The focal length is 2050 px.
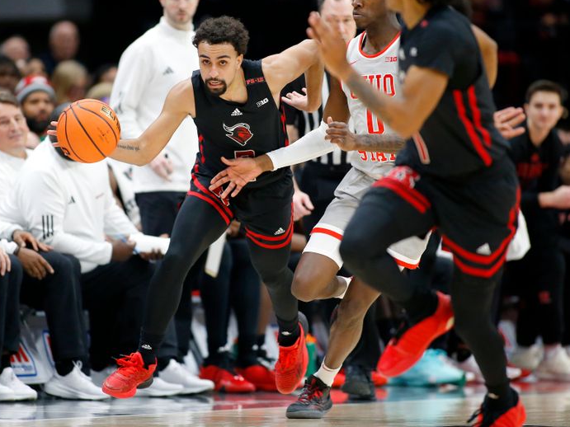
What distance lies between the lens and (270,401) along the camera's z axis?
14.1 m

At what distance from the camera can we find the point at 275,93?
12054 mm

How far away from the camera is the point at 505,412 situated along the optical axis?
9403 millimetres

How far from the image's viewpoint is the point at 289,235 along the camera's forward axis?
12.3 metres

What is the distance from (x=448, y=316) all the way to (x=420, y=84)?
1.39m

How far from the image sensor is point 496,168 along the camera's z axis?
9.11 m

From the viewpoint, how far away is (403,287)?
9.26 m

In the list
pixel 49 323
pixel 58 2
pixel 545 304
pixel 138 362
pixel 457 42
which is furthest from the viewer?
pixel 58 2

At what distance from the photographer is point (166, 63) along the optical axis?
50.3 ft

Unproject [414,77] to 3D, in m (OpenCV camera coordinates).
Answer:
(0.54, -0.57, 8.56)

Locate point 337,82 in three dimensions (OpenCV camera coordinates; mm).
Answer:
(308, -763, 11961)

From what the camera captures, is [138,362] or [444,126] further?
[138,362]

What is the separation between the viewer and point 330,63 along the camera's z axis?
29.2ft

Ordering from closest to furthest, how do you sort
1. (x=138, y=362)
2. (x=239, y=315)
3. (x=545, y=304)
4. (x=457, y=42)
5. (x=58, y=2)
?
(x=457, y=42) → (x=138, y=362) → (x=239, y=315) → (x=545, y=304) → (x=58, y=2)

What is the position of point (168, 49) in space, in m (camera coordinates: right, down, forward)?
(-0.88, -1.24, 15.43)

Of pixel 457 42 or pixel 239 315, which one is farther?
pixel 239 315

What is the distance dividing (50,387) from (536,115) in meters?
6.80

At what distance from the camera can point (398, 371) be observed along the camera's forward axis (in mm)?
9729

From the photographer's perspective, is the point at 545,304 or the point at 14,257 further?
the point at 545,304

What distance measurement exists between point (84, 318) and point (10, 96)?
1.75 metres

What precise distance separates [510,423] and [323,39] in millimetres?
1994

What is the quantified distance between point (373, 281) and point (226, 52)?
8.94ft

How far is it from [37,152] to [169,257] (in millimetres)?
3612
